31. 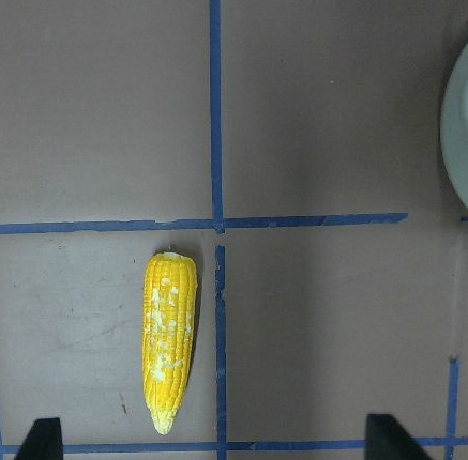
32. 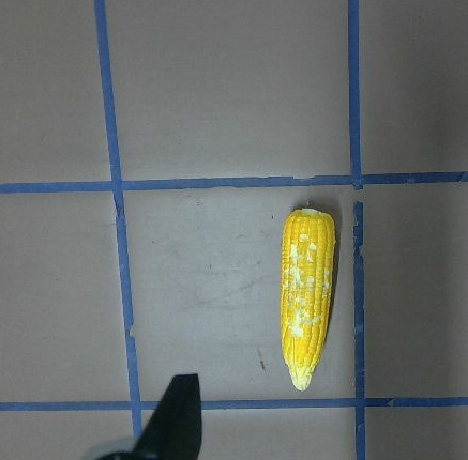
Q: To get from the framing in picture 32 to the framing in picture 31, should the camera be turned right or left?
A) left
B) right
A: B
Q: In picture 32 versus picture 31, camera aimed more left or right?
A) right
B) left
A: B
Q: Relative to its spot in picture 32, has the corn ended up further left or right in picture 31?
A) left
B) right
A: A
